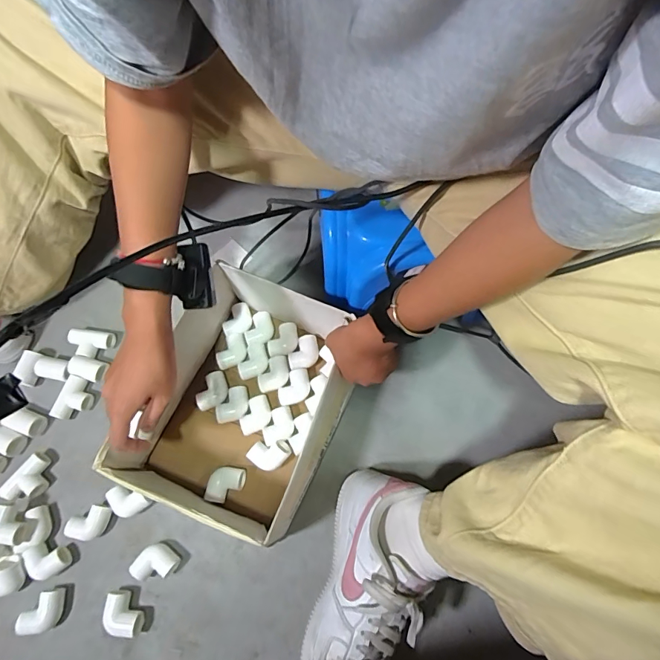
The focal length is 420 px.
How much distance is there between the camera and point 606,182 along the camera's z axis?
214 millimetres

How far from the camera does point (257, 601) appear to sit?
512mm

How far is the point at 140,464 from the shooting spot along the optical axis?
55.0cm

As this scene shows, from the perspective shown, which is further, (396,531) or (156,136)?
(396,531)

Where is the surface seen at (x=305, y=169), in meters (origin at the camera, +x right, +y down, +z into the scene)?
(-0.026, -0.175, 0.453)

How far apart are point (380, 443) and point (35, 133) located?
551 mm

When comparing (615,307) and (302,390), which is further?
(302,390)

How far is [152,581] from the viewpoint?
519 mm

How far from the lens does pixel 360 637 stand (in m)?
0.41

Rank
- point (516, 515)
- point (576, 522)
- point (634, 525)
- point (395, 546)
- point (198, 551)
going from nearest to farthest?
1. point (634, 525)
2. point (576, 522)
3. point (516, 515)
4. point (395, 546)
5. point (198, 551)

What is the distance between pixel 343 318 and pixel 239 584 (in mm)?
357

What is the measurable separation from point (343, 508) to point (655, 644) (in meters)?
0.31

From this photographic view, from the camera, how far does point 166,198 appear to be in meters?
0.38

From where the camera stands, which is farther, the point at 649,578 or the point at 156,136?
the point at 156,136

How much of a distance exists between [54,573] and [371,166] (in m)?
0.61

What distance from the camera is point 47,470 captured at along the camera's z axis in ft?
1.89

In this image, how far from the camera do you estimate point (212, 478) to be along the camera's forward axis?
540 mm

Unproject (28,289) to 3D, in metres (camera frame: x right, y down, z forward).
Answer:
(-0.424, -0.057, 0.584)

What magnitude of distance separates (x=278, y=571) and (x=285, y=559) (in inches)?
0.64

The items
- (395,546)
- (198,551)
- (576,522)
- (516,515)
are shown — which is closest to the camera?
(576,522)

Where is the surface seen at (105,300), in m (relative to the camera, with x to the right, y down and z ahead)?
(-0.373, -0.049, 0.691)

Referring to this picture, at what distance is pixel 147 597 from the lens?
51.5cm

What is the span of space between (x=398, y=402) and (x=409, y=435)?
1.88 inches
